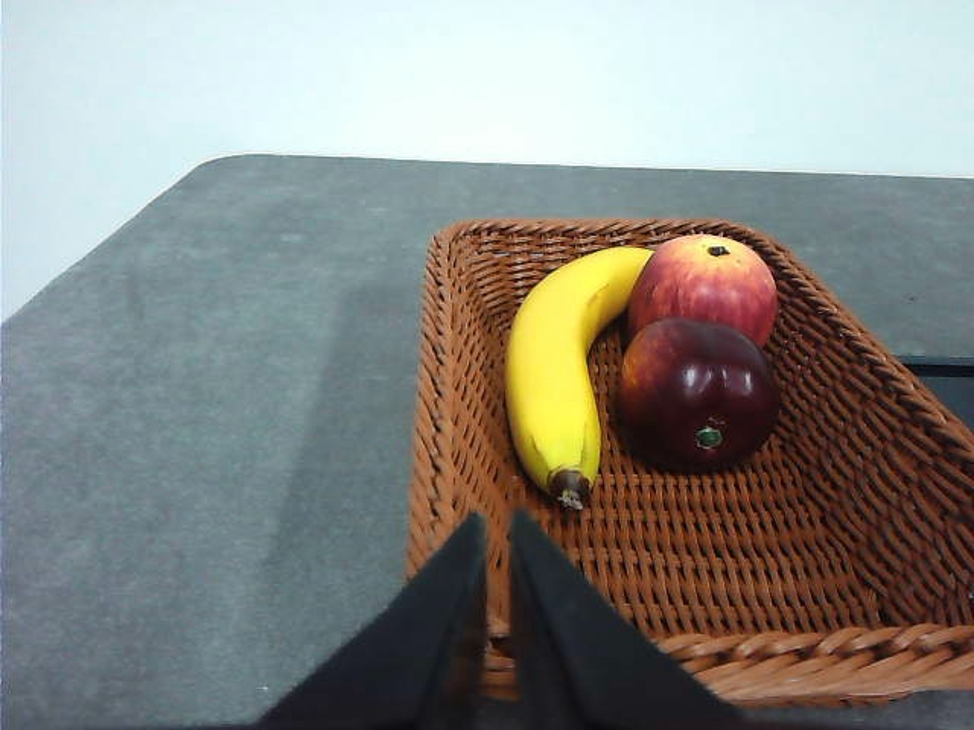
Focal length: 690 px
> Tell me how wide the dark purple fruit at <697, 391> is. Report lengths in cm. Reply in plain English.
Edge to edge, the dark purple fruit at <697, 391> spans 6.3 cm.
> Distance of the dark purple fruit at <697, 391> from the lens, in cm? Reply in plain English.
The photo places the dark purple fruit at <697, 391> at a depth of 27.0 cm.
